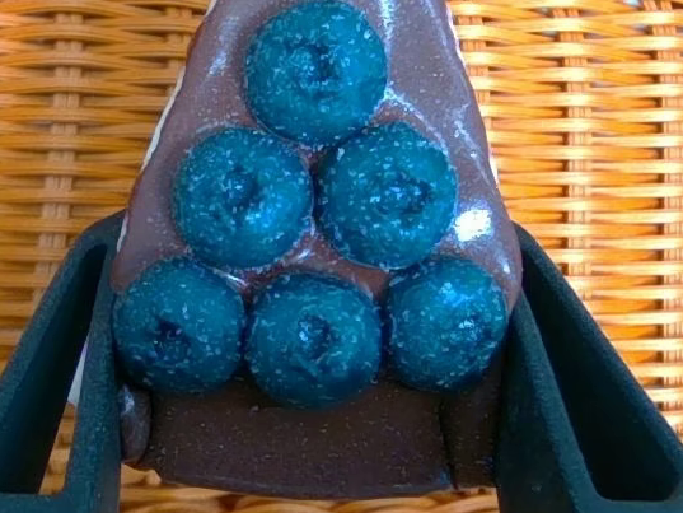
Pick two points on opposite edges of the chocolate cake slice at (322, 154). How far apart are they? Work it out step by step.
Real size ≈ 3.7 cm
Opposite edges: (149, 154), (489, 154)
Size in the image = 489 − 149 = 340 px
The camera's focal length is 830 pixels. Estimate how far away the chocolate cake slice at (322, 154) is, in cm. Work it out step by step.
Depth = focal length × real size ÷ size in the image = 830 × 3.7 ÷ 340 = 9.0 cm
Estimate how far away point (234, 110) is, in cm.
8.8
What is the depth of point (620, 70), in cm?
18.9
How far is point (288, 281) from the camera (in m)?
0.09
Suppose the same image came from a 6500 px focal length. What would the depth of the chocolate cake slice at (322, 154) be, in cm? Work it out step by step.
Depth = focal length × real size ÷ size in the image = 6500 × 3.7 ÷ 340 = 70.7 cm
